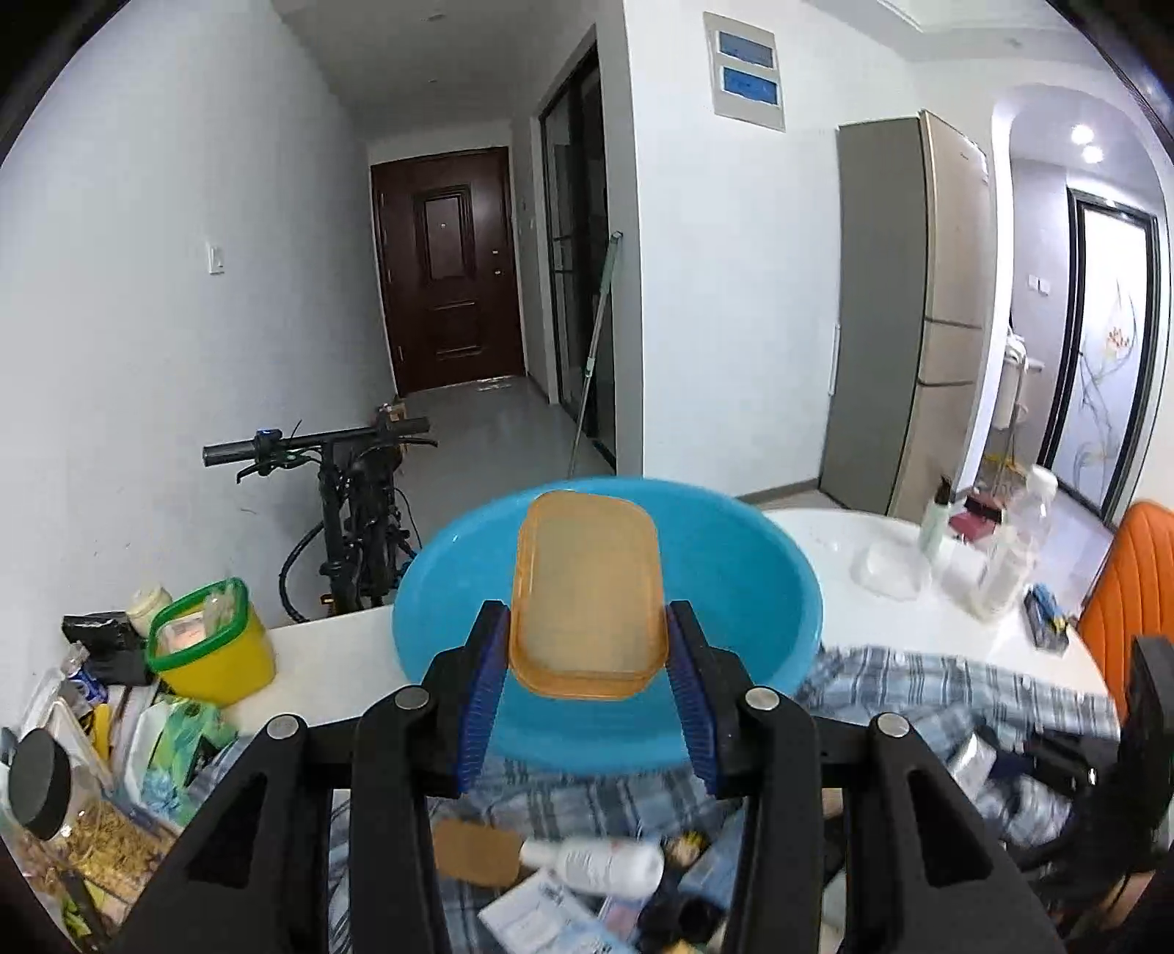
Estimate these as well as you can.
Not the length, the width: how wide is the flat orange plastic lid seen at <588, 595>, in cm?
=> About 4.1 cm across.
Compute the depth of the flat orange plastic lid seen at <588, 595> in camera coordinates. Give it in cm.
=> Around 11.6 cm.
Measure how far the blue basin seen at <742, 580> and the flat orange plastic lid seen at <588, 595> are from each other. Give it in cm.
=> It's about 33.6 cm.
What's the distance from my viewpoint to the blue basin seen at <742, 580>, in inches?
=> Roughly 16.2 in from the viewpoint.
